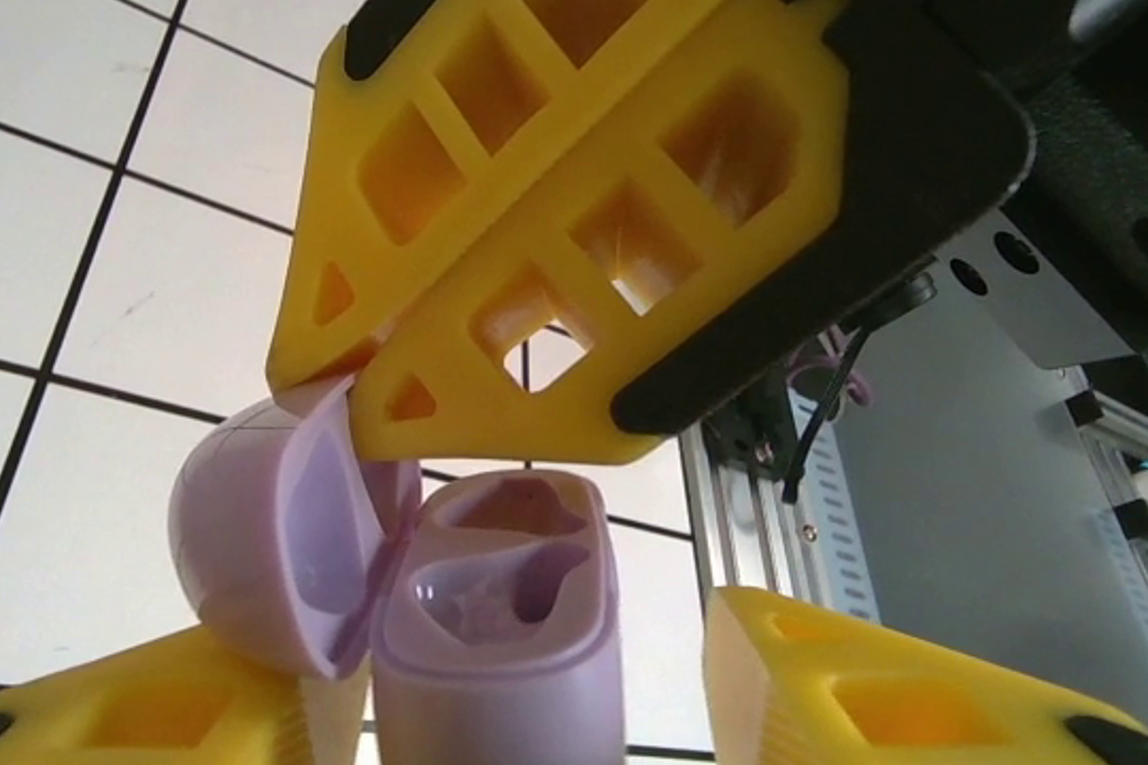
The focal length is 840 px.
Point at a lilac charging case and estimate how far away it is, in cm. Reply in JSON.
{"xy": [498, 687], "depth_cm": 6.3}
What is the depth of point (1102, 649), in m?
0.601
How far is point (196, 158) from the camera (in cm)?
37.0
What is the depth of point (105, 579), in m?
0.266
